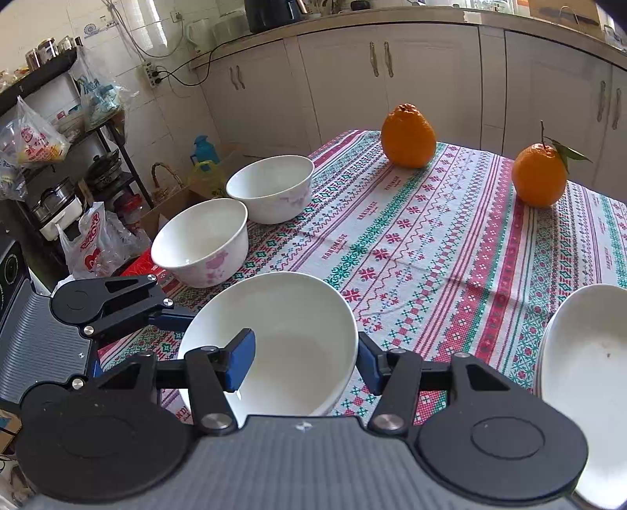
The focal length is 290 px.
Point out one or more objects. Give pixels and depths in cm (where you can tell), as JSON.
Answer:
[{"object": "red box", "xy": [136, 267]}, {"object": "shelf", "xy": [36, 81]}, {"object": "white bowl", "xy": [282, 329], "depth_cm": 17.7}]

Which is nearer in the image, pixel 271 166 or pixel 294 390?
pixel 294 390

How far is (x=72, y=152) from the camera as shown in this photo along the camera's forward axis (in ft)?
3.636

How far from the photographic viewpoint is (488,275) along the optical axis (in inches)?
9.34

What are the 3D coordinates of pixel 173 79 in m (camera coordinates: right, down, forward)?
(-0.783, -1.137, 1.355)

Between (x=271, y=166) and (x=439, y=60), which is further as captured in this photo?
(x=439, y=60)

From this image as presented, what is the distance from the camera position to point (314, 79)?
3.569ft

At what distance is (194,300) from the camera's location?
0.293 meters

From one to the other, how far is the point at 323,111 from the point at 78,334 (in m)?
1.318

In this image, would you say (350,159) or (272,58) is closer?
(350,159)

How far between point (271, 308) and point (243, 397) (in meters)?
0.057

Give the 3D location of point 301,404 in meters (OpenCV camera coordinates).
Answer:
(-0.001, 0.072, 0.144)

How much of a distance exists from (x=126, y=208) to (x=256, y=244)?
1275mm

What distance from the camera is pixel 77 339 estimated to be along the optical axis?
0.138m

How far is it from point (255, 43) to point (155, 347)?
4.628 ft

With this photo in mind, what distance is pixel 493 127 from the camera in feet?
2.506

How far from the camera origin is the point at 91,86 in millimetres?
774

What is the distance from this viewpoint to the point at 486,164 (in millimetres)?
363
